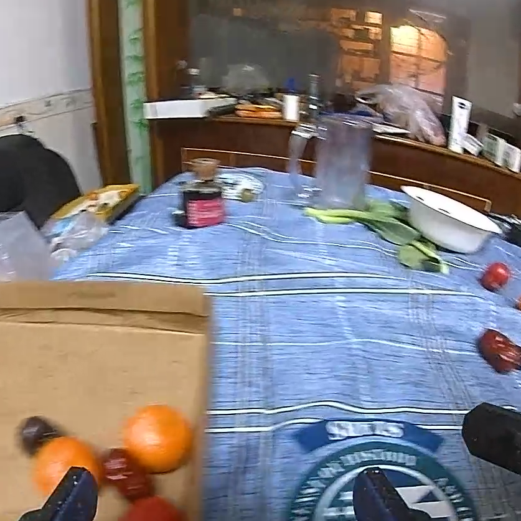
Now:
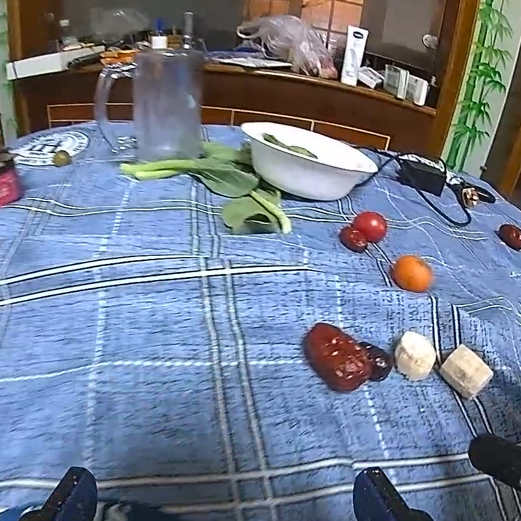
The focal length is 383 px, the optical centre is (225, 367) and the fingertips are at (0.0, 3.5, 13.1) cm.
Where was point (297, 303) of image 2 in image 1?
[467, 318]
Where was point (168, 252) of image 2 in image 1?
[383, 274]
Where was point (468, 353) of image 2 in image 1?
out of view
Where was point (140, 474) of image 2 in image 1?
[401, 406]
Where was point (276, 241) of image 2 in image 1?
[443, 278]
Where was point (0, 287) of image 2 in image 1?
[255, 281]
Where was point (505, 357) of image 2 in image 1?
out of view
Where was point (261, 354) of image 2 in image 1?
[452, 347]
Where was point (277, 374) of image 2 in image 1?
[465, 359]
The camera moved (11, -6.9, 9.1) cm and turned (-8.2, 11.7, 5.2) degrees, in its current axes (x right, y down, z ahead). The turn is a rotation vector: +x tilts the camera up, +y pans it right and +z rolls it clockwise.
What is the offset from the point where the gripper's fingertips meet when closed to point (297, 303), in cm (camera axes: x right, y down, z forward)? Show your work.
Same point in image 1: (467, 318)
Lens distortion: too large to triangulate
Estimated depth ≈ 24.8 cm
Right of the camera = (x − centre x) × depth ÷ focal length = (297 − 225) × 24.8 ÷ 383 = 4.7 cm
Down from the camera = (y − centre y) × depth ÷ focal length = (303 − 367) × 24.8 ÷ 383 = -4.1 cm
Offset = (right, down, depth) − fingertips = (4.7, -4.1, 24.8) − (0.0, 3.5, 13.1) = (4.7, -7.6, 11.7) cm
Would the fingertips close on that exact spot? no
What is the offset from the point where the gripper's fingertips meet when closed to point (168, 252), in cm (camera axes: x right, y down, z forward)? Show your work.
Same point in image 1: (383, 274)
Lens distortion: too large to triangulate
Estimated depth ≈ 26.3 cm
Right of the camera ≈ -4.0 cm
Down from the camera ≈ -8.2 cm
Offset = (right, down, depth) − fingertips = (-4.0, -8.2, 26.3) − (0.0, 3.5, 13.1) = (-4.0, -11.7, 13.2) cm
Would the fingertips close on that exact spot? no
